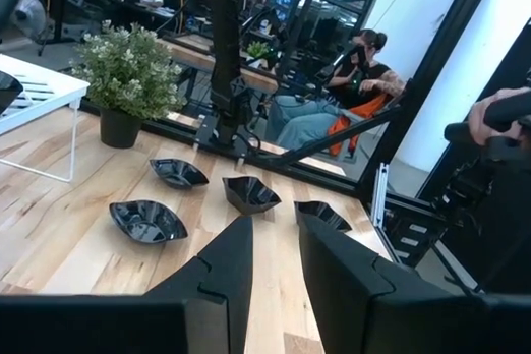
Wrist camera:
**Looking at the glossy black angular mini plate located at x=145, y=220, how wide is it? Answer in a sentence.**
Width-wise, the glossy black angular mini plate located at x=145, y=220 comes in at 0.086 metres.

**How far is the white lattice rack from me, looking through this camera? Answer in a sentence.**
The range from the camera to the white lattice rack is 0.401 metres.

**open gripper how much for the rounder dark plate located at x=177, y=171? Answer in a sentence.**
Edge to edge, the rounder dark plate located at x=177, y=171 spans 0.083 metres.

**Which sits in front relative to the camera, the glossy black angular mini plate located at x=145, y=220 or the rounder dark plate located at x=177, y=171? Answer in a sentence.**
Checking the glossy black angular mini plate located at x=145, y=220 against the rounder dark plate located at x=177, y=171, the one with less depth is the glossy black angular mini plate.

